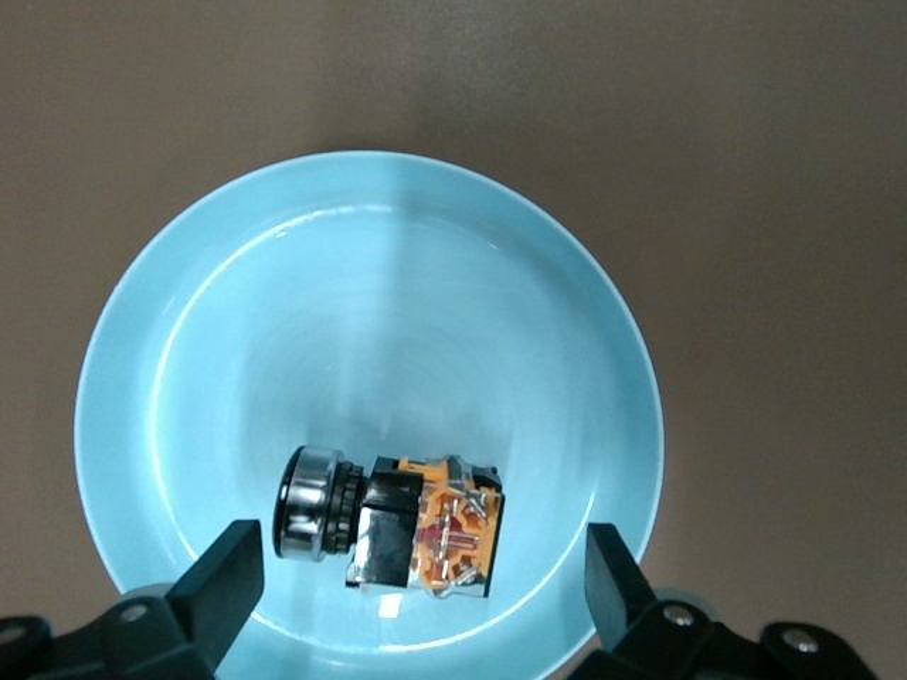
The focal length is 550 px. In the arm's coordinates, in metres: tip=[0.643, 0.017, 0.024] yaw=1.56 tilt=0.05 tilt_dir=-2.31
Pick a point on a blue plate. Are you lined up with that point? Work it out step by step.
Blue plate: at (213, 354)
Where the gripper would land: (423, 553)
Error right in the picture ≈ -0.073 m
Error up in the picture ≈ 0.059 m
Picture right, in the arm's axes = (cos(yaw), sin(yaw)) = (cos(1.56), sin(1.56)) = (0.011, 1.000)
Picture up, in the arm's axes = (-sin(yaw), cos(yaw)) = (-1.000, 0.011)
Move = error right * picture right + error up * picture up = -0.073 * (0.011, 1.000) + 0.059 * (-1.000, 0.011) = (-0.060, -0.072) m
Goal = tip + move = (0.643, 0.017) + (-0.060, -0.072) = (0.583, -0.055) m
Length of the move = sqrt((-0.060)^2 + (-0.072)^2) = 0.094 m
Lined up (within 0.02 m)? 0.094 >= 0.02, so no
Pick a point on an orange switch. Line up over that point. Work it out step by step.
Orange switch: at (404, 526)
Where the gripper would land: (423, 553)
Error right in the picture ≈ -0.005 m
Error up in the picture ≈ 0.010 m
Picture right, in the arm's axes = (cos(yaw), sin(yaw)) = (cos(1.56), sin(1.56)) = (0.011, 1.000)
Picture up, in the arm's axes = (-sin(yaw), cos(yaw)) = (-1.000, 0.011)
Move = error right * picture right + error up * picture up = -0.005 * (0.011, 1.000) + 0.010 * (-1.000, 0.011) = (-0.010, -0.005) m
Goal = tip + move = (0.643, 0.017) + (-0.010, -0.005) = (0.633, 0.012) m
Length of the move = sqrt((-0.010)^2 + (-0.005)^2) = 0.011 m
Already lined up (within 0.02 m)? 0.011 < 0.02, so yes
